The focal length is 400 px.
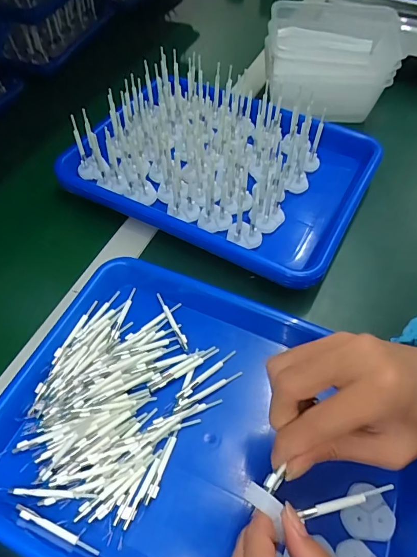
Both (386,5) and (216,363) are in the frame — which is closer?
(216,363)

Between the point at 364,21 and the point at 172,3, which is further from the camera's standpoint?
the point at 172,3

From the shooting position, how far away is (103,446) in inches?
12.22

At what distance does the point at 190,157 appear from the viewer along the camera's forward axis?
490 millimetres

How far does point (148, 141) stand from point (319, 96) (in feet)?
0.821

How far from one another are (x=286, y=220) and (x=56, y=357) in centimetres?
27.6

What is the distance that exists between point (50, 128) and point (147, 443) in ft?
2.000

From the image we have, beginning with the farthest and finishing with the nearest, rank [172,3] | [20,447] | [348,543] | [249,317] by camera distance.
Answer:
1. [172,3]
2. [249,317]
3. [20,447]
4. [348,543]

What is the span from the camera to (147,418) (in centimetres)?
33.0

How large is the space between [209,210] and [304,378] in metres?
0.246

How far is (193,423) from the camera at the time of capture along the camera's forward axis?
1.079ft

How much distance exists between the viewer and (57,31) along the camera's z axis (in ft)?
2.342

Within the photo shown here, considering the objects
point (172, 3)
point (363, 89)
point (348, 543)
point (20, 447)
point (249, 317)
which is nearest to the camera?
point (348, 543)

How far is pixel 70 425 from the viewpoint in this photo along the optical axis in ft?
1.026

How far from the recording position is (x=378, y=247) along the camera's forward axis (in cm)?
46.7

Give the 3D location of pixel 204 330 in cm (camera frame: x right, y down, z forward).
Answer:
(-0.4, 5.0, 38.1)

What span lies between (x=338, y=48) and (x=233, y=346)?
0.508 metres

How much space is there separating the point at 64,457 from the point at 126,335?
0.381 feet

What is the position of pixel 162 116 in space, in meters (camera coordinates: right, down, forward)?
(-0.062, -0.216, 0.543)

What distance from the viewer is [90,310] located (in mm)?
377

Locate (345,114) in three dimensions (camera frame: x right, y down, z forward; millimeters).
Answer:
(198, -237, 591)

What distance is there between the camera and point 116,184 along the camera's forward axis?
470 millimetres

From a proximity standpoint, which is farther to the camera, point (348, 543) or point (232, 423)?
point (232, 423)
